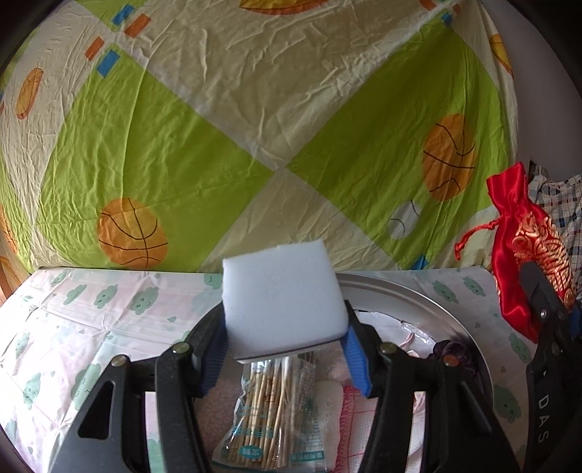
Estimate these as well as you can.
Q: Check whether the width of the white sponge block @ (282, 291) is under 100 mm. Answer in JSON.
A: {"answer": true}
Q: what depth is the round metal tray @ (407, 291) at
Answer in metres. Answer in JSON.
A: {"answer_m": 0.227}
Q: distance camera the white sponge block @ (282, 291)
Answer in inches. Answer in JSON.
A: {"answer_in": 4.2}
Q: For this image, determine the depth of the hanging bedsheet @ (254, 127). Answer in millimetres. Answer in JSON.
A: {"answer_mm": 248}
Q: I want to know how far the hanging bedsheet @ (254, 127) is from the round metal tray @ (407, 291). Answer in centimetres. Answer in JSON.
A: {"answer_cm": 27.1}
